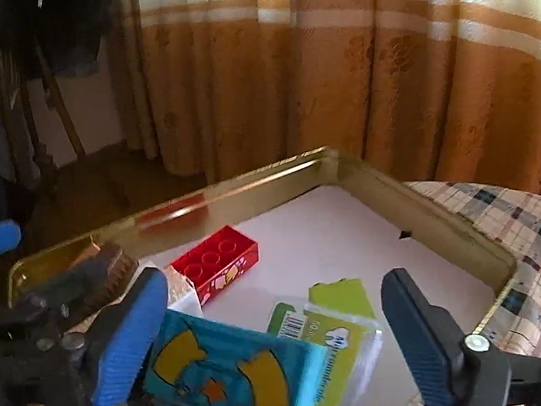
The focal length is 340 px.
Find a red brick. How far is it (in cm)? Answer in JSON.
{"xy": [213, 260], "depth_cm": 22.4}
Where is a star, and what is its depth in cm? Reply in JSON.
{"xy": [211, 389], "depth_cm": 10.7}
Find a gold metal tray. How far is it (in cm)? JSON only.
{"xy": [434, 226], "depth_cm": 23.5}
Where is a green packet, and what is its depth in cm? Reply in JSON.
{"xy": [340, 331], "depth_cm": 13.2}
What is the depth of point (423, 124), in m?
0.61
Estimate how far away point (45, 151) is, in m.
1.16
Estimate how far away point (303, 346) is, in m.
0.10
